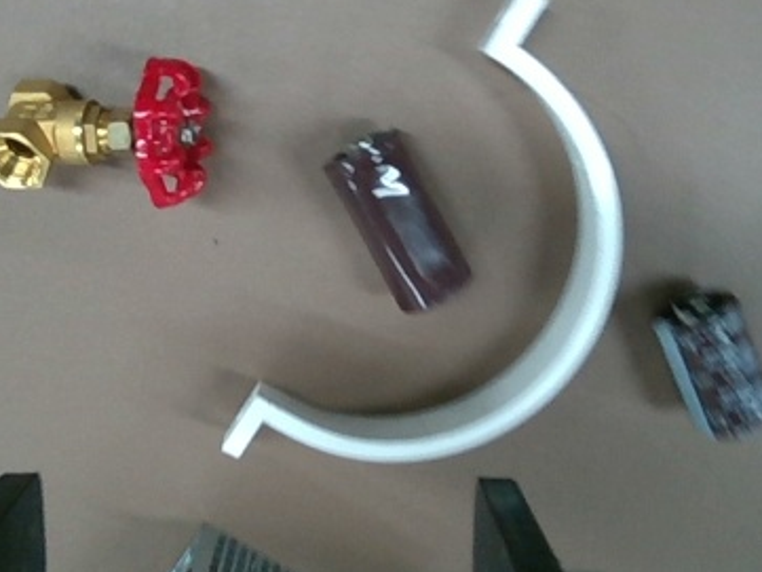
Operator: Suppose the camera faces due south. Is the white arc bracket located at column 444, row 431 on the west or east side of the red-wheeled brass valve located at column 51, row 125?
Robot: West.
Operator: If a reach ended at the dark brown electrolytic capacitor located at column 374, row 174 instead of the red-wheeled brass valve located at column 51, row 125, which way must the arm go to fix it, right or left?
Robot: Left.
